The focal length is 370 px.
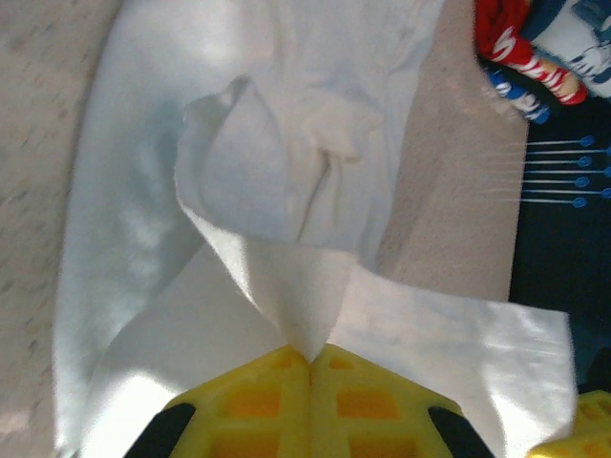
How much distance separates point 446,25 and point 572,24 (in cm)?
14.8

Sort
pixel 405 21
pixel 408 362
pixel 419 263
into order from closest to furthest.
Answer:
pixel 408 362 → pixel 405 21 → pixel 419 263

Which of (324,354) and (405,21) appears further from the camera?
(405,21)

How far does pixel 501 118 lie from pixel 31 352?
624 mm

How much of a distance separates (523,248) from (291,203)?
2.101 ft

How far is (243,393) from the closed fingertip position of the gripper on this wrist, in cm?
2.6

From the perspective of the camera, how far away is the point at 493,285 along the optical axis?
614 mm

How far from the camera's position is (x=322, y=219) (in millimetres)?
269

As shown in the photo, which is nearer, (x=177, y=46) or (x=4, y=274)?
(x=4, y=274)

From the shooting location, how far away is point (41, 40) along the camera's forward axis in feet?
0.454

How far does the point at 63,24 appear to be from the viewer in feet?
0.469

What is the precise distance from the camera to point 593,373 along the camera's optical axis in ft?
0.742

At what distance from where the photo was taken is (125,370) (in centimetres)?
16.7

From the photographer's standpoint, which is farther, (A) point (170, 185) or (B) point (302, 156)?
(B) point (302, 156)

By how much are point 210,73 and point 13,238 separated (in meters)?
0.117

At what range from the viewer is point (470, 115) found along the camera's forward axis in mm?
467

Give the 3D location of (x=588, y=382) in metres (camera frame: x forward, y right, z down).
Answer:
(0.210, 0.161, 0.088)

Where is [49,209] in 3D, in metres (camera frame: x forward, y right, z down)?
(0.145, -0.101, -0.008)

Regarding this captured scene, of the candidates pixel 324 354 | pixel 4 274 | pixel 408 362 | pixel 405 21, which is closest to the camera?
pixel 324 354

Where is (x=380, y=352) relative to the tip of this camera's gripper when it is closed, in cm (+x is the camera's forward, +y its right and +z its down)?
(8.4, 3.4, 2.5)

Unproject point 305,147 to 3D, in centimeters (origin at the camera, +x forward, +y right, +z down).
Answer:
(24.9, 0.0, -5.4)

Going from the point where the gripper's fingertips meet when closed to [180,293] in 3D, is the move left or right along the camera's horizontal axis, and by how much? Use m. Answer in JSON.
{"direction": "left", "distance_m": 0.064}

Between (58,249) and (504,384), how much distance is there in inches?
8.56

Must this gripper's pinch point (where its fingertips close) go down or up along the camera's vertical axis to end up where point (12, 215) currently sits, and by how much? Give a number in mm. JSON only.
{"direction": "up", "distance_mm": 39}

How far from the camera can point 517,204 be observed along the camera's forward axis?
0.686 meters

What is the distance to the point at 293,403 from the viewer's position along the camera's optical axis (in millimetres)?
64

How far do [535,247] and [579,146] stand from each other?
0.646 ft
